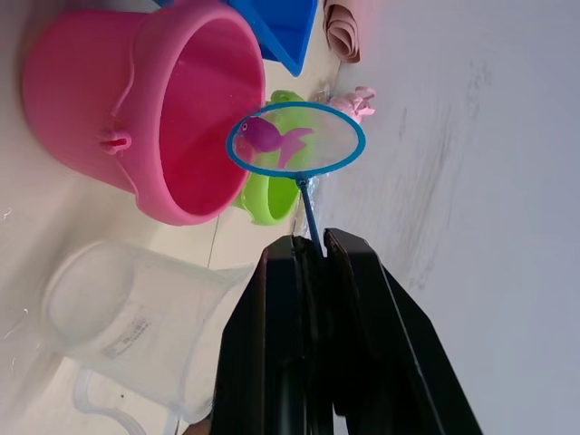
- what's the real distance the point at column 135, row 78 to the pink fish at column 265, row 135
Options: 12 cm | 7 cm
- 7 cm
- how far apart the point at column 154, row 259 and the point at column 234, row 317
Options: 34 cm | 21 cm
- 21 cm
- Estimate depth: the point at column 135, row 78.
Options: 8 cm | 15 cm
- 15 cm
